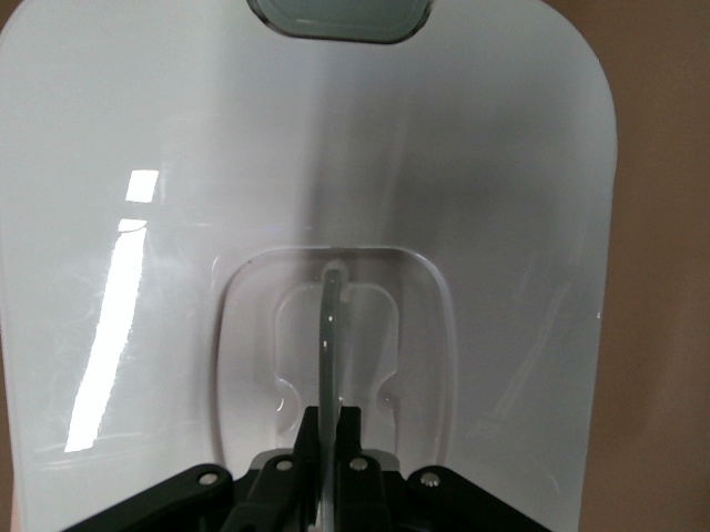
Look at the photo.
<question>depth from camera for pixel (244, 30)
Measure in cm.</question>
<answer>14.8 cm</answer>
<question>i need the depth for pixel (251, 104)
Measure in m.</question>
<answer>0.153 m</answer>
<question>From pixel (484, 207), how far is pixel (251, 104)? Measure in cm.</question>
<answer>9.8 cm</answer>
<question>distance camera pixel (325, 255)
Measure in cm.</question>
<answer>16.6 cm</answer>
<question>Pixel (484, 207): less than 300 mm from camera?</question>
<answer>yes</answer>
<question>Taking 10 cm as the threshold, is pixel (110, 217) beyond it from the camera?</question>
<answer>yes</answer>
